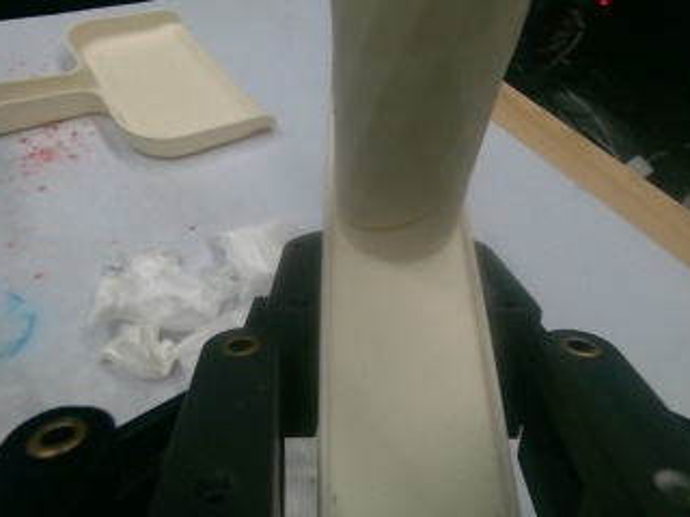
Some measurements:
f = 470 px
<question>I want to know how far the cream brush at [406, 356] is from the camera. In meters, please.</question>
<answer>0.08 m.</answer>
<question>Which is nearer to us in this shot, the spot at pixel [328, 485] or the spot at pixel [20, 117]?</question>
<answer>The spot at pixel [328, 485].</answer>
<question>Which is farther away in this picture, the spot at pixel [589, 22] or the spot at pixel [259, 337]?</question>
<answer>The spot at pixel [589, 22].</answer>
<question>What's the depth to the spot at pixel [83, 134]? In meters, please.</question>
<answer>0.32 m.</answer>
